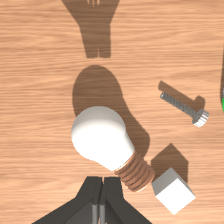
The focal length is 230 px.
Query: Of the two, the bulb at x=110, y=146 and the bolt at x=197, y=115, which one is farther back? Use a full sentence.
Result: In this photo, of the bulb at x=110, y=146 and the bolt at x=197, y=115, the more distant one is the bolt.
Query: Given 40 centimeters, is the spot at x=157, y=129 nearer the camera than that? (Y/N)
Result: Y
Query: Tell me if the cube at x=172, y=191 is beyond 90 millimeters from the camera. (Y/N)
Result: Y
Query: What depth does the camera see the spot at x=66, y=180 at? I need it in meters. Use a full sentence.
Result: From the lens, the spot at x=66, y=180 is about 0.204 meters away.
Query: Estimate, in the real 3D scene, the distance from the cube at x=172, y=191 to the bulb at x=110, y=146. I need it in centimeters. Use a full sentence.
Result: As the crow flies, the cube at x=172, y=191 to the bulb at x=110, y=146 is 6.8 centimeters.
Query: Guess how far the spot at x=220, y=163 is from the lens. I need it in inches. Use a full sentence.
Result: The camera sees the spot at x=220, y=163 at a depth of 7.8 inches.
